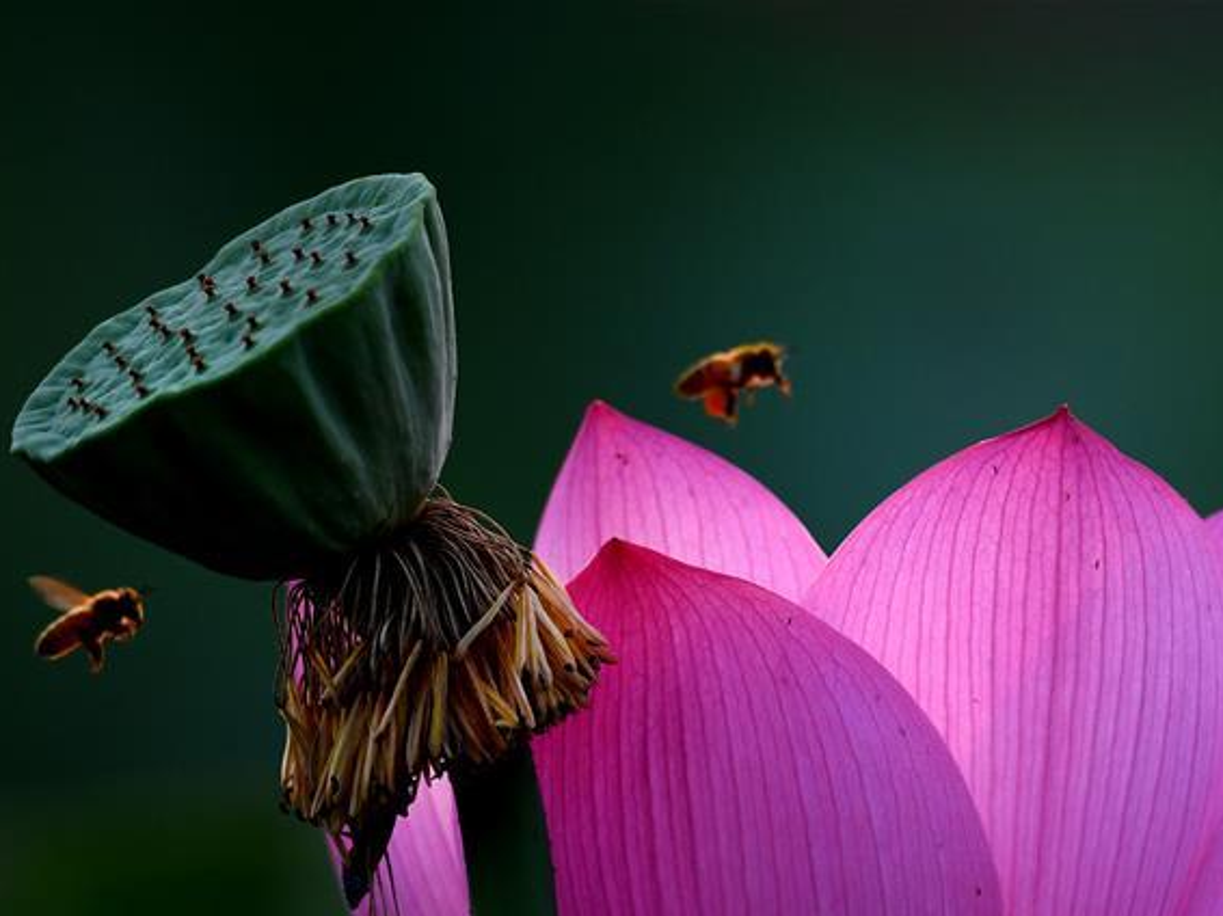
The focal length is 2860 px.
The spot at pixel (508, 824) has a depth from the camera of 31 centimetres.
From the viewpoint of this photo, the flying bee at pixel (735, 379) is 41 centimetres away.
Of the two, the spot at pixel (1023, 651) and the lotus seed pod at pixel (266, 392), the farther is the spot at pixel (1023, 651).
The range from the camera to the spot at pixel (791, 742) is 35 centimetres.
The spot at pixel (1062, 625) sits 37 centimetres from the camera.
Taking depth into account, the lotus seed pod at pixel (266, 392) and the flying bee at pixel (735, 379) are 14 centimetres apart.
